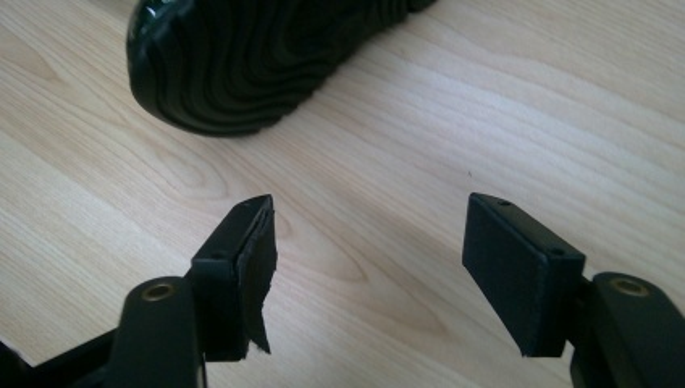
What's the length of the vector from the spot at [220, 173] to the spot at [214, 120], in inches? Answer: 1.3 in.
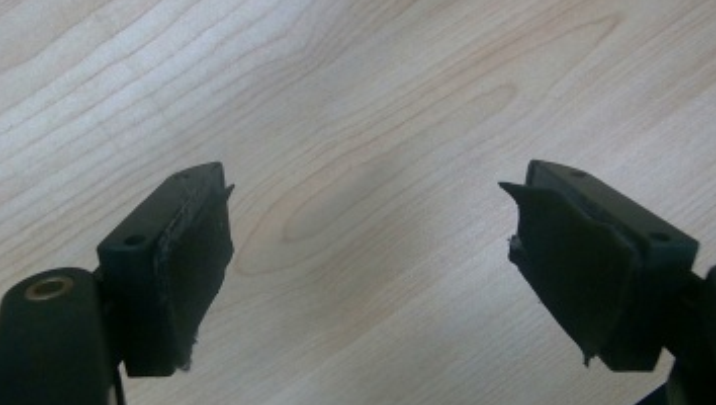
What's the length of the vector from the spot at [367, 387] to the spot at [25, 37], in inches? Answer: 7.3 in.
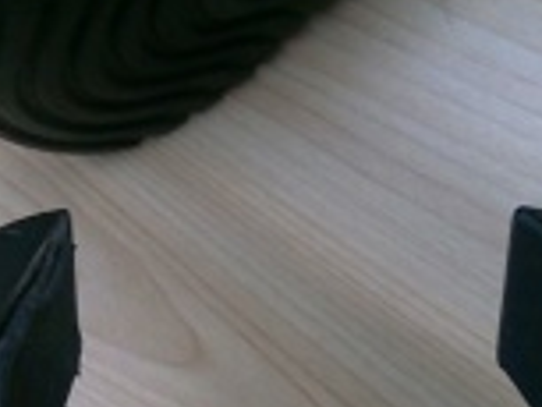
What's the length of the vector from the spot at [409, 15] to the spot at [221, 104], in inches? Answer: 2.0 in.
